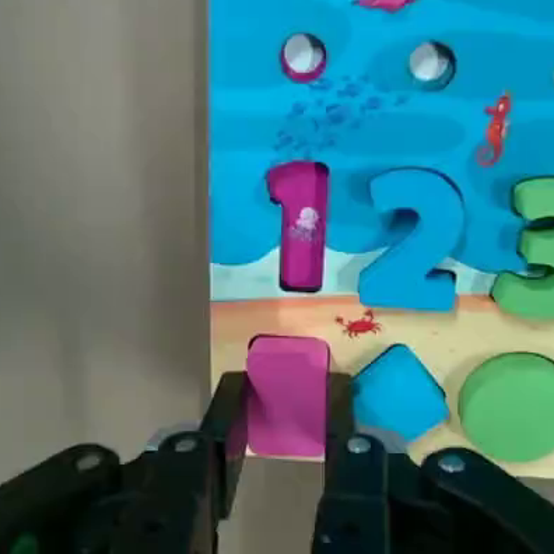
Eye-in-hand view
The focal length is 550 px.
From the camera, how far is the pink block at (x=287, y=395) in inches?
5.6 inches
